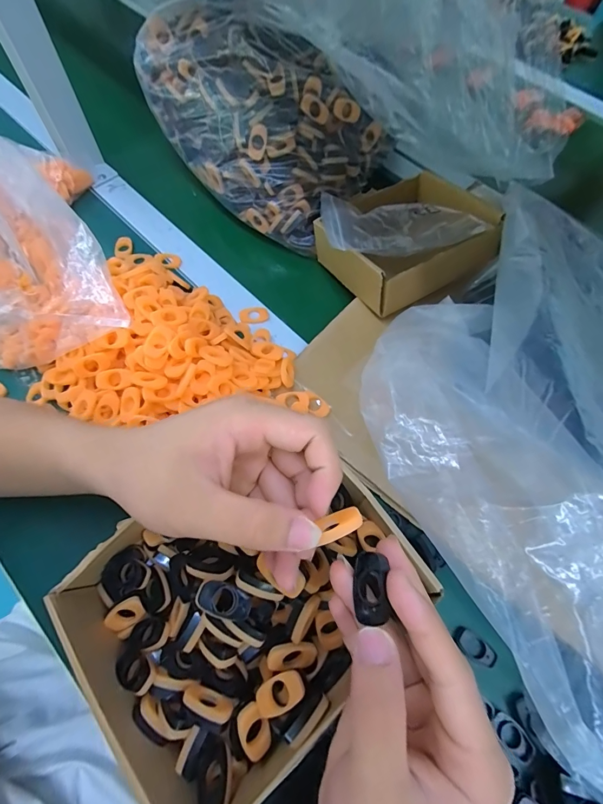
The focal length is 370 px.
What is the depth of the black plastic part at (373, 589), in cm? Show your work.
Edge pixels: (368, 551), (375, 627)
Physical span ≈ 3.7 cm
Span in pixels = √((375 − 368)² + (627 − 551)²) = 76 px
Distance from the camera = focal length × physical span ÷ span in pixels = 370 × 3.7 ÷ 76 = 18.0 cm
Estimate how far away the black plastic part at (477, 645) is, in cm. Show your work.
Edge pixels: (453, 631), (493, 665)
Physical span ≈ 4.2 cm
Span in pixels = √((493 − 453)² + (665 − 631)²) = 52 px
Distance from the camera = focal length × physical span ÷ span in pixels = 370 × 4.2 ÷ 52 = 29.9 cm
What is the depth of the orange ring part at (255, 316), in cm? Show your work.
Edge pixels: (238, 316), (269, 314)
Physical span ≈ 3.4 cm
Span in pixels = √((269 − 238)² + (316 − 314)²) = 31 px
Distance from the camera = focal length × physical span ÷ span in pixels = 370 × 3.4 ÷ 31 = 40.6 cm
